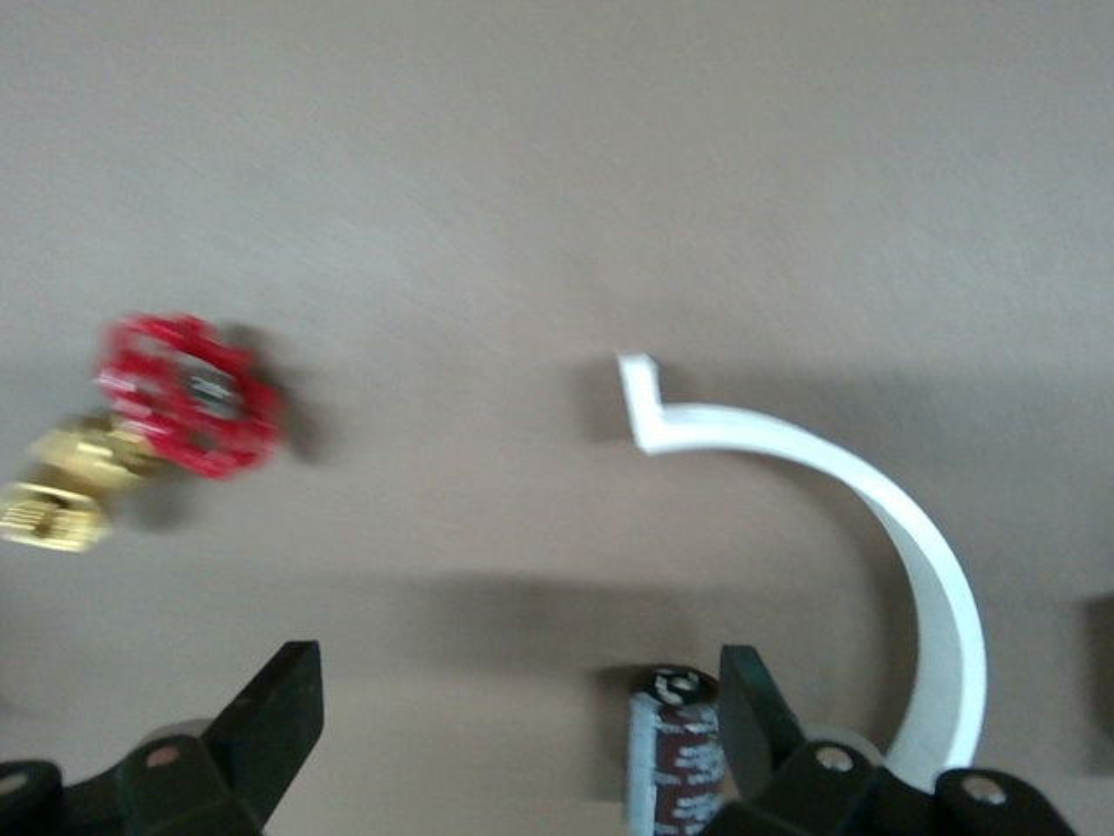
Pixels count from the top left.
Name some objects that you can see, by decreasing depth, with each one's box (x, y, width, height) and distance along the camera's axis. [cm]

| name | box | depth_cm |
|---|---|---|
| white curved plastic hook | [620, 355, 367, 437] | 20.4 |
| small cylindrical battery | [627, 665, 99, 171] | 19.6 |
| brass valve with red handle | [0, 315, 280, 235] | 17.7 |

